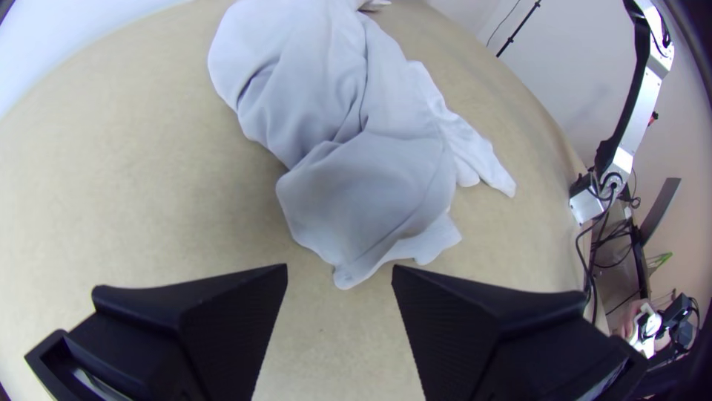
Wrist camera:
> Tell me how far into the scene pixel x=440, y=322 sits, measured from the camera. Give it in centimeters.
6.5 centimeters
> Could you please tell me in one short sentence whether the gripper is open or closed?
The gripper is open.
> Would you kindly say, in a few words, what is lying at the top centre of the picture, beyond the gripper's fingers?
A crumpled pale grey cloth
> what depth is pixel x=288, y=227 at
Give it in centimeters.
16.8 centimeters
> If I'm looking through this camera, how far away is the spot @ x=371, y=193? Give it in centimeters.
13.1 centimeters
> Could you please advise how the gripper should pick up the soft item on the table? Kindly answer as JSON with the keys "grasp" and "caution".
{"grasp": "Pinch a raised fold between the two fingers and lift slowly", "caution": "Avoid pressing the fingertips hard into the table"}
> Let me know the depth of pixel x=515, y=174. Give it in centimeters.
28.1 centimeters
